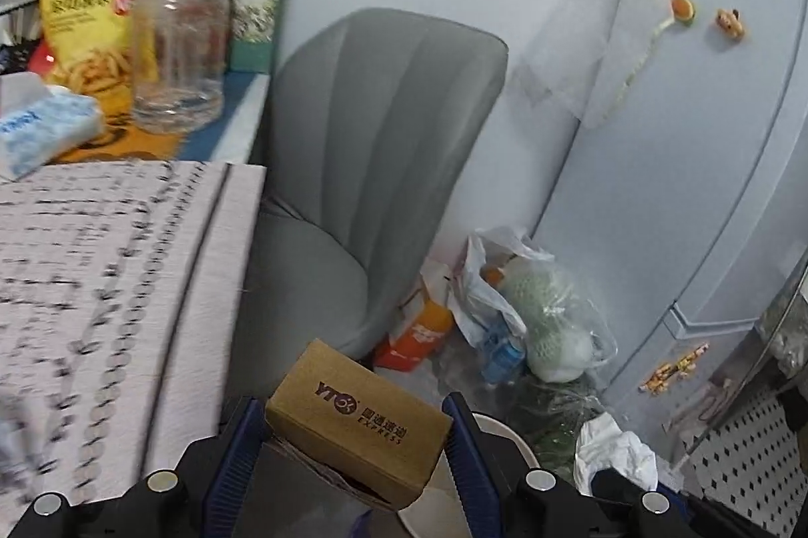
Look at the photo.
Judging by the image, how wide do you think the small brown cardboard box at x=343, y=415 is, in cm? 2.8 centimetres wide.
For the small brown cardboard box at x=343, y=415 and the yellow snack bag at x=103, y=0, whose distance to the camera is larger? It's the yellow snack bag.
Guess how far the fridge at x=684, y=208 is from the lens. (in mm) Depth: 558 millimetres.
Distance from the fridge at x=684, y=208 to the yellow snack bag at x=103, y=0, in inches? Roughly 39.9 inches in a straight line.
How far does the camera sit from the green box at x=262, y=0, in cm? Approximately 58.2 centimetres.
